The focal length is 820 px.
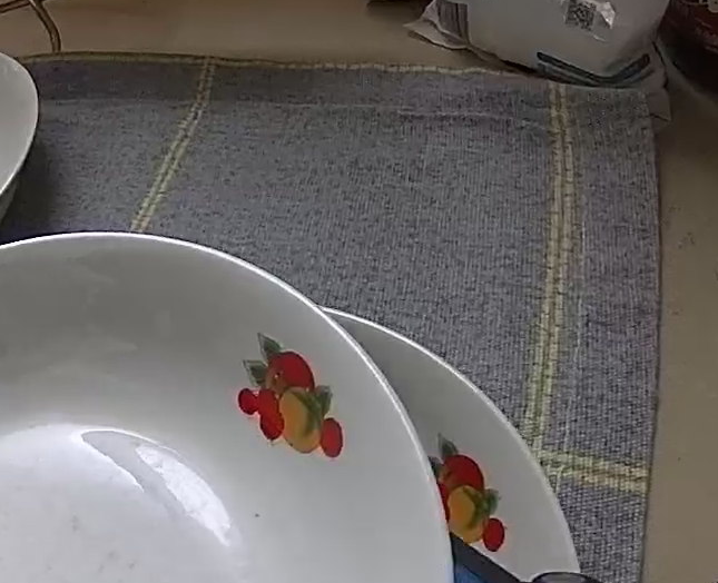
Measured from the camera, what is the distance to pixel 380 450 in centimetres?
13.4

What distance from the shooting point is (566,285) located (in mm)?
248

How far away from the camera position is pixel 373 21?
0.36 m

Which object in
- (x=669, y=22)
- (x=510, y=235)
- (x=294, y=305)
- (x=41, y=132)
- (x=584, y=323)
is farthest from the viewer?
(x=41, y=132)

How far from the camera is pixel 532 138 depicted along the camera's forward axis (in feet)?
0.95

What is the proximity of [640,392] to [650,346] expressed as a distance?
1.6 centimetres

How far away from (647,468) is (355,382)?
4.23 inches

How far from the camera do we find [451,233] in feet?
0.88

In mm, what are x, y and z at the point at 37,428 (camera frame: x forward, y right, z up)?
(168, -69, -30)

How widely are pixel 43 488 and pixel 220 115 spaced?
198 millimetres

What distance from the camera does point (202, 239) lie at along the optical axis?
284 millimetres

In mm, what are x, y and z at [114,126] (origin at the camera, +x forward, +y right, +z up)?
(331, -100, 70)

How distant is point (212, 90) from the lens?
33.4cm

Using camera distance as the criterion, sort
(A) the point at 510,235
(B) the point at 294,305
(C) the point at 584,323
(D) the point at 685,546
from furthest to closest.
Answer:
(A) the point at 510,235, (C) the point at 584,323, (D) the point at 685,546, (B) the point at 294,305

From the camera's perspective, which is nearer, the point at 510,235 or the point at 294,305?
the point at 294,305

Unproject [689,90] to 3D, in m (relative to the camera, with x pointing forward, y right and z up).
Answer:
(0.303, 0.133, 0.078)

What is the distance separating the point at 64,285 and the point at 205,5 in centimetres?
26.1

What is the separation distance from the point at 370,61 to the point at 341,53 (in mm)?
15

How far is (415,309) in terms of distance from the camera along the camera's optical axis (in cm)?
25.1

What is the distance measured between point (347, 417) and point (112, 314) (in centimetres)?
5.8

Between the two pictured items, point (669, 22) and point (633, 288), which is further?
point (669, 22)

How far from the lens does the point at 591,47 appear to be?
279mm

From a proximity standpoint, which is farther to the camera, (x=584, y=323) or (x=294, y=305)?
(x=584, y=323)
